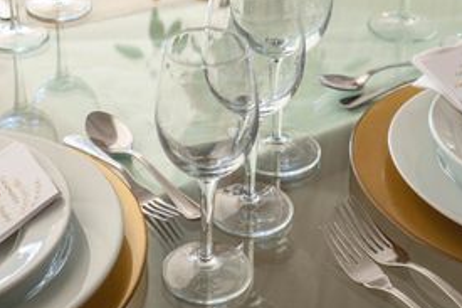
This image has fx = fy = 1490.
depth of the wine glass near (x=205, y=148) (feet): 3.4
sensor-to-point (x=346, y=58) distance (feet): 4.6
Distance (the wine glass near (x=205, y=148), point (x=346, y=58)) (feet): 1.3
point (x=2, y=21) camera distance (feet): 4.8
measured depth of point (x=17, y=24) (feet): 4.8
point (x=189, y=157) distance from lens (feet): 3.4
